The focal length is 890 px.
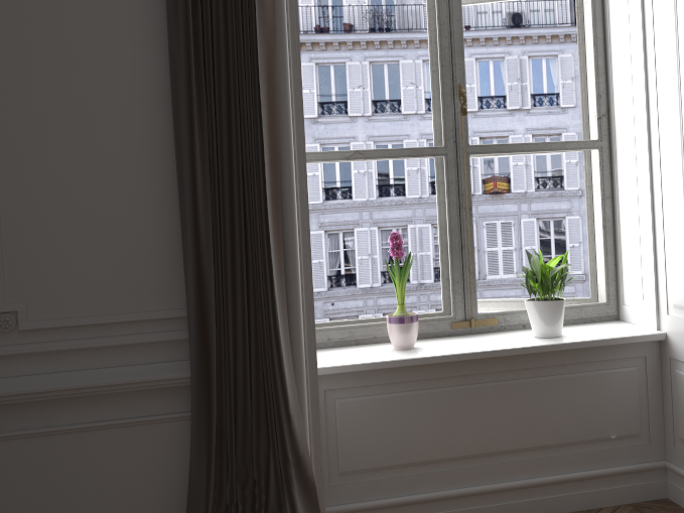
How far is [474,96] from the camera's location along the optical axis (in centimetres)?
668

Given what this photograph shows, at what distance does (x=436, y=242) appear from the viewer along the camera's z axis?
6742 millimetres

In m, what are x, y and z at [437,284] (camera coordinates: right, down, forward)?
(0.73, 0.21, 6.77)

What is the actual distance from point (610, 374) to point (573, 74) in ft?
11.9

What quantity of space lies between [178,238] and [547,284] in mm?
1564

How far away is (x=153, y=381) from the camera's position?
9.56 ft

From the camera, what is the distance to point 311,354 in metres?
3.03

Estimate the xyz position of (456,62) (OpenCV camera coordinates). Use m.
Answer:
(0.49, -0.83, 3.73)

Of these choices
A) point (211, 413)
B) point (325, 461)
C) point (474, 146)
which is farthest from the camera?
point (474, 146)

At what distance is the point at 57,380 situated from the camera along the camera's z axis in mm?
2875

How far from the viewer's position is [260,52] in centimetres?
283

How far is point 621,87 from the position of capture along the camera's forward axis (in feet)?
12.3

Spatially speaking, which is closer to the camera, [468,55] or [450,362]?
[450,362]

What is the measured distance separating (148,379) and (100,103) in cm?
89

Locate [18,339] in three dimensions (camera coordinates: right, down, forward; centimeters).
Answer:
(-100, 25, 288)

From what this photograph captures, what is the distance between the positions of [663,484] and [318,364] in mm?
1533

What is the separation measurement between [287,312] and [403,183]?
3.83m

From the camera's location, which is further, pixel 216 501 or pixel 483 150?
pixel 483 150

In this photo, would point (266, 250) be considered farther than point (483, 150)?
No

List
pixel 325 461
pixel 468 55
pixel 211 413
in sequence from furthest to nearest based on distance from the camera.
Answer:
pixel 468 55, pixel 325 461, pixel 211 413

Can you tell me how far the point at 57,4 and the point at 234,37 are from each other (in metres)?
0.56

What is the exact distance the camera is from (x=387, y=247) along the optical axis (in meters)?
6.70

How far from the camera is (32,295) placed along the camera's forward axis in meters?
2.88
